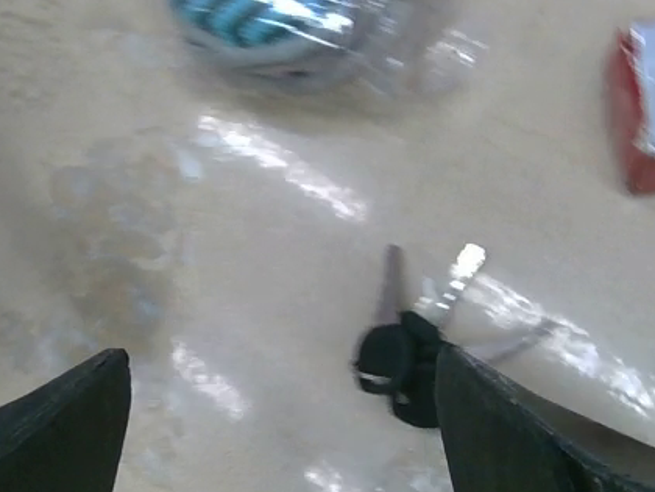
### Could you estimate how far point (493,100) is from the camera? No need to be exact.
0.27 meters

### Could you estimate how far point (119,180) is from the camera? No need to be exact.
0.31 meters

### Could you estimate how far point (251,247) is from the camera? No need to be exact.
0.28 meters

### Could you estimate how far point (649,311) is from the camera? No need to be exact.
0.24 meters

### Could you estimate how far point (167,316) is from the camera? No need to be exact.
0.29 meters

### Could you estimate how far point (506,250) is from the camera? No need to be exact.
0.25 meters

